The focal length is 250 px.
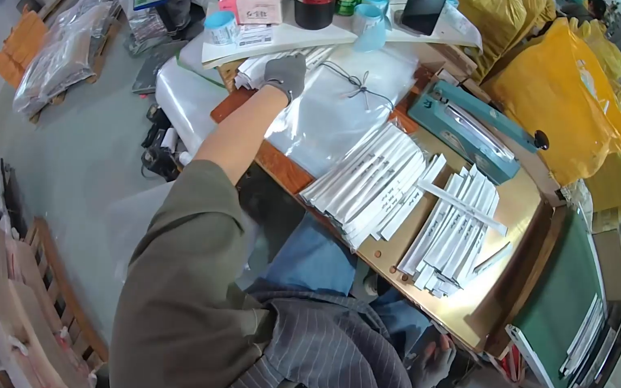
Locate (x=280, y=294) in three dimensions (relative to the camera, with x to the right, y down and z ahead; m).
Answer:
(-0.058, 0.194, 0.450)

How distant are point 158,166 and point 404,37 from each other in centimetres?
78.3

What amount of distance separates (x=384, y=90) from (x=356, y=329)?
47.4cm

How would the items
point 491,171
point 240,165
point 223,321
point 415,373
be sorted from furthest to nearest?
point 491,171, point 415,373, point 240,165, point 223,321

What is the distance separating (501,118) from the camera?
37.5cm

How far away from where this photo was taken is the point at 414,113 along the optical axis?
50.2 cm

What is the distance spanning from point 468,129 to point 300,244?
0.445m

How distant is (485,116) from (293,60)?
1.342ft

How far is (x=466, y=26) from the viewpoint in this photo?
43.7 centimetres

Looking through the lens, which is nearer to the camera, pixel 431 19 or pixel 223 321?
pixel 223 321

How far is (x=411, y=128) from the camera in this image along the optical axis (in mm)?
524

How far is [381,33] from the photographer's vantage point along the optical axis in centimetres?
42.8

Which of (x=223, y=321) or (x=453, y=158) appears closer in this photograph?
(x=223, y=321)

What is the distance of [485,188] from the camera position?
1.466 ft

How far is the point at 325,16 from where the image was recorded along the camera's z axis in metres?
0.411

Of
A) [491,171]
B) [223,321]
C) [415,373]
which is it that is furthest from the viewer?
[491,171]

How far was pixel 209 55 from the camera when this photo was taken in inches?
16.25

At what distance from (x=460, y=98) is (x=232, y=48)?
478 millimetres

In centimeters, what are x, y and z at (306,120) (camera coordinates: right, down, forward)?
(-1.0, -15.5, 50.9)

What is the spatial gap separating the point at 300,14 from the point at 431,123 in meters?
0.371

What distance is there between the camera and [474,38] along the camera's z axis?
1.452 feet

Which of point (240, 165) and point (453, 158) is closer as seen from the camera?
point (240, 165)

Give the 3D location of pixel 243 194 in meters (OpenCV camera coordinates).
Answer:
(-0.283, 0.004, 1.031)
